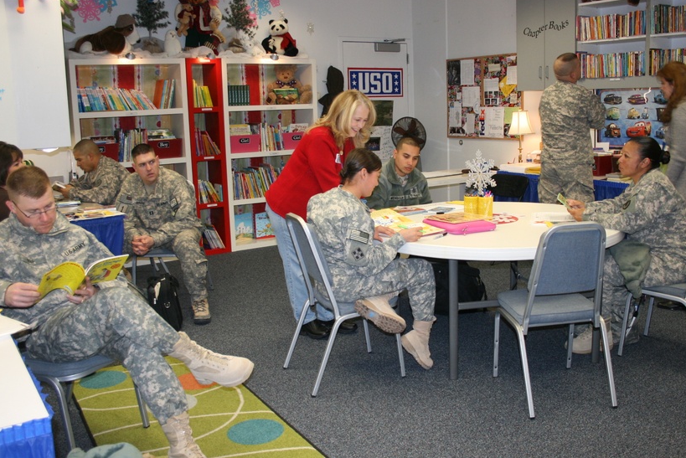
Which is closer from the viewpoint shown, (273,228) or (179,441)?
(179,441)

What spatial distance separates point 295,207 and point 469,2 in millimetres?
4287

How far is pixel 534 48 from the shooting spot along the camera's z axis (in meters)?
6.24

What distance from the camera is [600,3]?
5664 mm

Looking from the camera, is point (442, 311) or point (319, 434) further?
point (442, 311)

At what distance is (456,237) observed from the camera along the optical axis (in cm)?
328

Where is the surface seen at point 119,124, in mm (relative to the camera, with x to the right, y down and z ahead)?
(-2058, -965, 6417)

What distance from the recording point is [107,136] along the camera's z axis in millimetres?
6133

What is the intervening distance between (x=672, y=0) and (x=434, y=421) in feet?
13.6

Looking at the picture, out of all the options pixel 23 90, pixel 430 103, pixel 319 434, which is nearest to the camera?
pixel 319 434

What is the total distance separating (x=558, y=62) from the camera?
5228mm

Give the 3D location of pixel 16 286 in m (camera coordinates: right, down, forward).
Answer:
(-1.11, 0.20, 2.38)

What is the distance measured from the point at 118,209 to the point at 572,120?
3391 mm

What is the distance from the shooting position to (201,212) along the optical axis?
6.75 metres

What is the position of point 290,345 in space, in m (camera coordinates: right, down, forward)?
(-0.30, 0.66, 3.91)

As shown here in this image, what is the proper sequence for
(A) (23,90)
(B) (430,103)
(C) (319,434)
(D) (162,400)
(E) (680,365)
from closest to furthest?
1. (D) (162,400)
2. (C) (319,434)
3. (E) (680,365)
4. (A) (23,90)
5. (B) (430,103)

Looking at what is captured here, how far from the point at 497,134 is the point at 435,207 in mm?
3200

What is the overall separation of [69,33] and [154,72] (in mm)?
789

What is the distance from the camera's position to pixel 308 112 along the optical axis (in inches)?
279

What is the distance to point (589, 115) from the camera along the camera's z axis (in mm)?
5221

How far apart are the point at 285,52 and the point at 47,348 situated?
4798mm

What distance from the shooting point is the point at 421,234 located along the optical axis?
3289 mm

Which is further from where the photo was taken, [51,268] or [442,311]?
[442,311]
